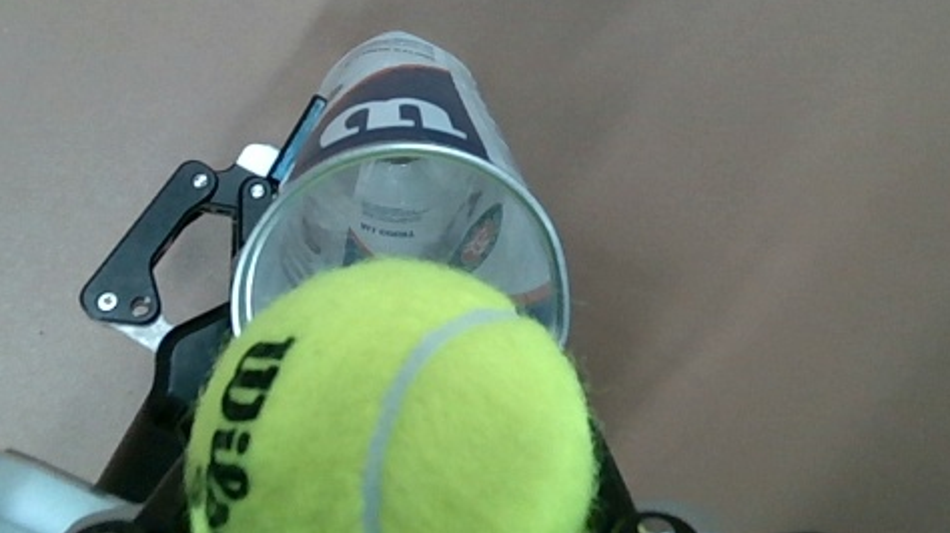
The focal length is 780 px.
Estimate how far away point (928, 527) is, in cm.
48.1
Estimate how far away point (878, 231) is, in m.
0.414
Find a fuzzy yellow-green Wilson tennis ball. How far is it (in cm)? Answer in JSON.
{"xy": [391, 463], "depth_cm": 11.0}
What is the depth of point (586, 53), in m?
0.369
